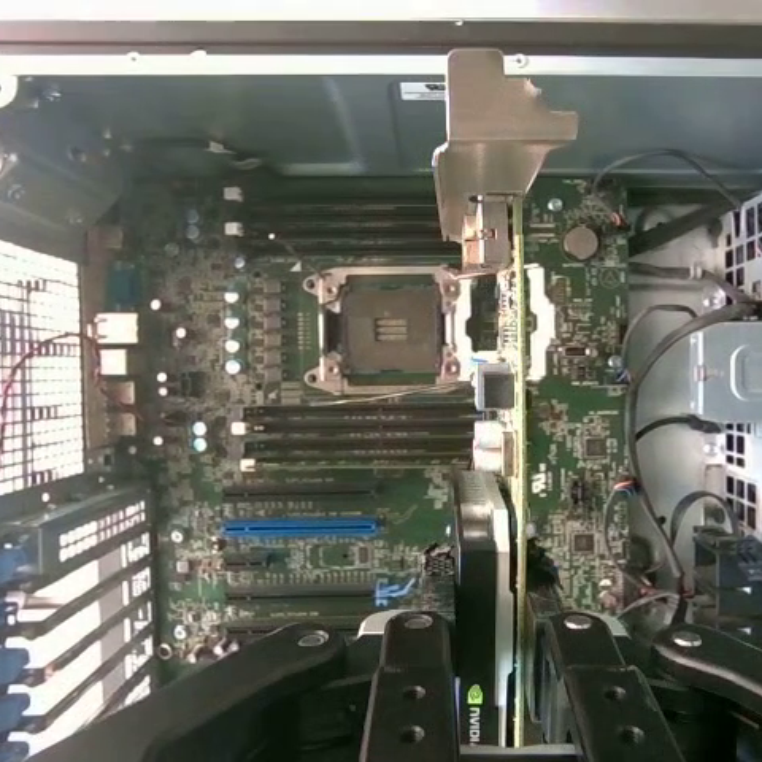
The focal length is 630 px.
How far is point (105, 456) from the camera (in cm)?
34.6
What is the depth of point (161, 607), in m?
0.374
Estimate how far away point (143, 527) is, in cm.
35.9
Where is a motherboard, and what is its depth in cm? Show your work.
Pixel: (321, 334)
Edge pixels: (145, 432), (621, 364)
Size in pixels = √((621 - 145)² + (432 - 364)²) = 481 px
True size ≈ 28.6 cm
Depth = focal length × true size / size in pixels = 630 × 28.6 / 481 = 37.5 cm
